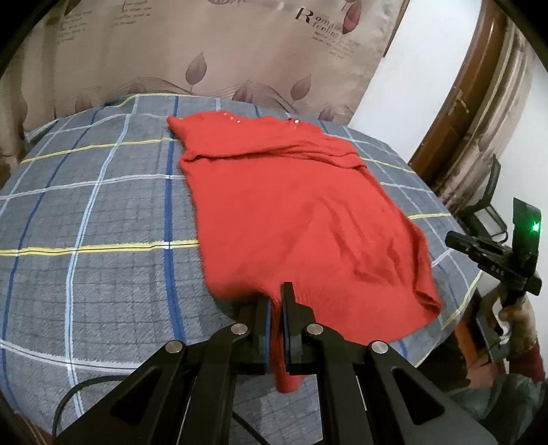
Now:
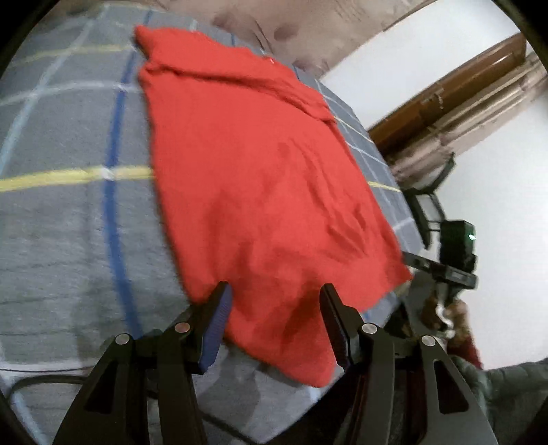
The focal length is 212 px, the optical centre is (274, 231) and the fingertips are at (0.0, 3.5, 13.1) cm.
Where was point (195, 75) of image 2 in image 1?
[225, 157]
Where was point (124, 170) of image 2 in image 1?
[177, 241]
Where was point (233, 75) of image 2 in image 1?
[258, 149]
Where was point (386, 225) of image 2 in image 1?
[426, 255]
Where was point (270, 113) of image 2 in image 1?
[295, 176]
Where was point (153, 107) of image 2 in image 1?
[194, 191]
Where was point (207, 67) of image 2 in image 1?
[234, 148]
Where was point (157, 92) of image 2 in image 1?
[195, 178]
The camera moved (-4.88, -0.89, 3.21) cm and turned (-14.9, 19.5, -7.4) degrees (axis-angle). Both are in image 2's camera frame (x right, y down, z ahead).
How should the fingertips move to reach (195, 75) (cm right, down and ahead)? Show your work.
Same point in image 1: (225, 157)
Lens distortion: too large to triangulate
Depth by eye ~ 18.6 cm
Right of the camera ~ -9.3 cm
Down from the camera ~ -18.4 cm
From the fingertips = (right, down, depth) - fingertips = (-9.3, -18.4, 18.6) - (0.0, 3.5, 13.1) = (-9.3, -21.9, 5.5) cm
Between the fingers? no
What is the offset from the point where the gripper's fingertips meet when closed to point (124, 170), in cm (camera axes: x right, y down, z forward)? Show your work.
Same point in image 1: (177, 241)
Lens distortion: too large to triangulate
Depth by eye ~ 11.1 cm
Right of the camera ~ -10.0 cm
Down from the camera ~ -4.1 cm
From the fingertips = (right, down, depth) - fingertips = (-10.0, -4.1, 11.1) - (0.0, 3.5, 13.1) = (-10.0, -7.6, -2.0) cm
Between the fingers? no
